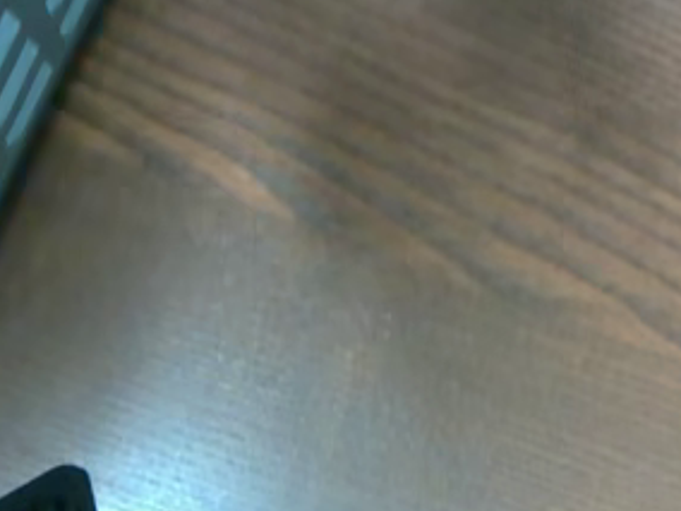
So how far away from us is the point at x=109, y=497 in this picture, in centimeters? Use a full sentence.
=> The point at x=109, y=497 has a depth from the camera of 27.9 cm.
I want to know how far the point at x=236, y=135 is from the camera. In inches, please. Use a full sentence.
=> In this image, the depth of the point at x=236, y=135 is roughly 11.4 in.
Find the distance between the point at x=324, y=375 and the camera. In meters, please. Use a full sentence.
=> The camera is separated from the point at x=324, y=375 by 0.286 m.
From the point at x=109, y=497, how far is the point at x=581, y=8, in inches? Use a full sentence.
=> The point at x=581, y=8 lies at a distance from the point at x=109, y=497 of about 10.0 in.
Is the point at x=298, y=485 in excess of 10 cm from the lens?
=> yep
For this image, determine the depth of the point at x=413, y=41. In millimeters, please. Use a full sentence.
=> The camera sees the point at x=413, y=41 at a depth of 297 mm.
